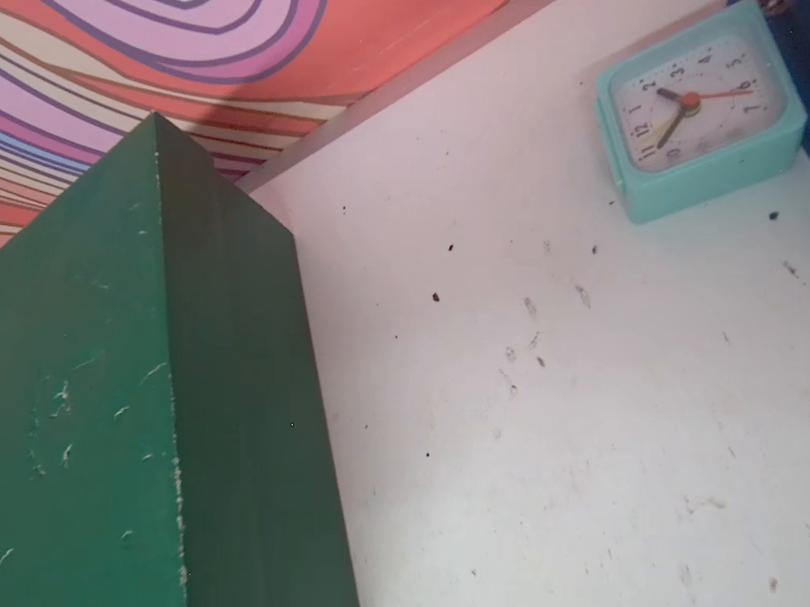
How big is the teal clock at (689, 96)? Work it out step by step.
True size ≈ 6.7 cm
Edges: (666, 40), (728, 191)
Size in pixels = √((728 − 666)² + (191 − 40)²) = 163 px
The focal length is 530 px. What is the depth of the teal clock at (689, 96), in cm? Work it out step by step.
Depth = focal length × true size / size in pixels = 530 × 6.7 / 163 = 21.8 cm
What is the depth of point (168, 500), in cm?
19.4
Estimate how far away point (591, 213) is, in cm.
25.6
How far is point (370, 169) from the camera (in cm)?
33.7
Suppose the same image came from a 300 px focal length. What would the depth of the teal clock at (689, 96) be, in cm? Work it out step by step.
Depth = focal length × true size / size in pixels = 300 × 6.7 / 163 = 12.3 cm
